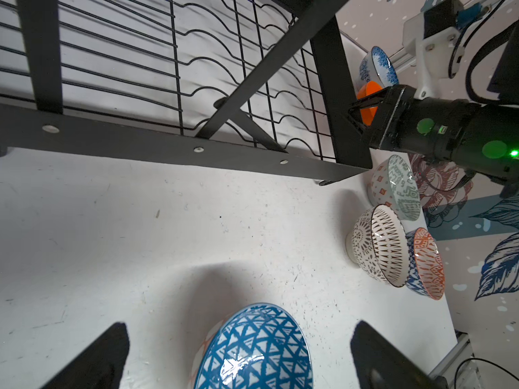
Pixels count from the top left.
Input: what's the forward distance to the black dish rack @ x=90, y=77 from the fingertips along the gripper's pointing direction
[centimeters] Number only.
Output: 17.0
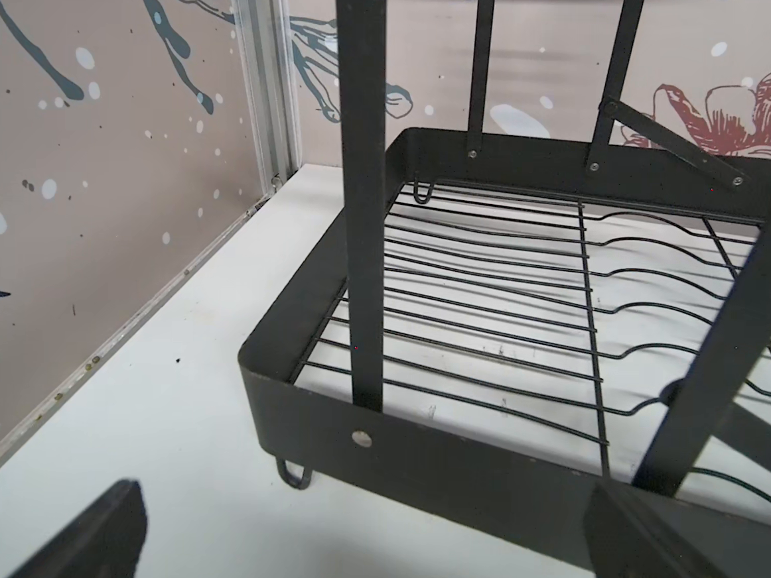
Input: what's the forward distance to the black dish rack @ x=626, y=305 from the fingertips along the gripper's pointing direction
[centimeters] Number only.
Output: 17.9
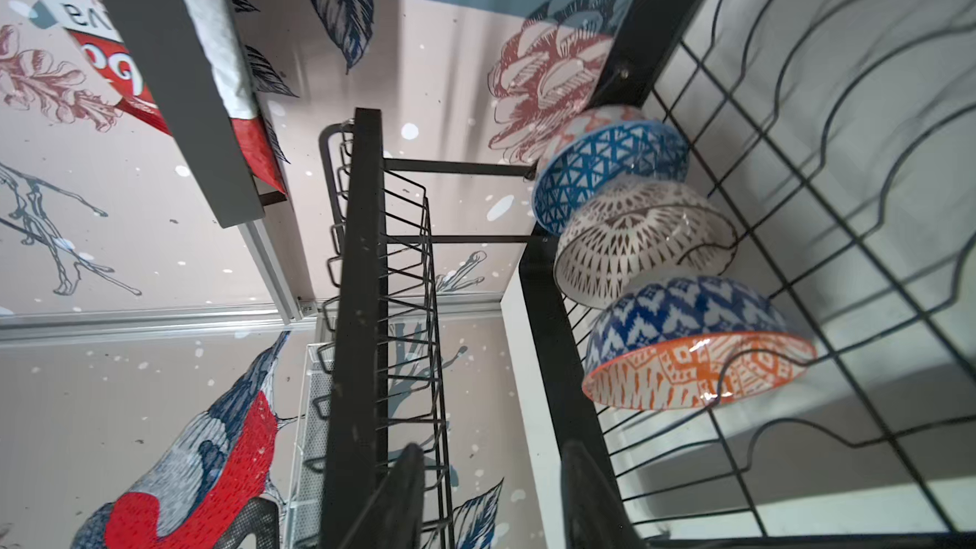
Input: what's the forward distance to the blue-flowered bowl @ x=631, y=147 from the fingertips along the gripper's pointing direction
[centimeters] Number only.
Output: 18.5
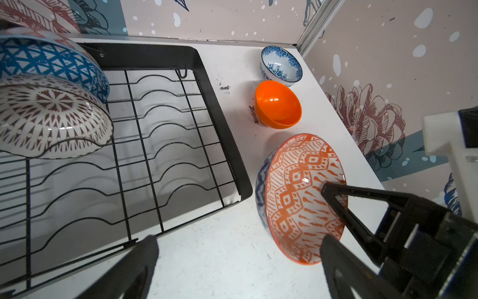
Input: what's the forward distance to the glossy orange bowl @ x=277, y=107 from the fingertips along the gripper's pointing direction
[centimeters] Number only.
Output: 32.9
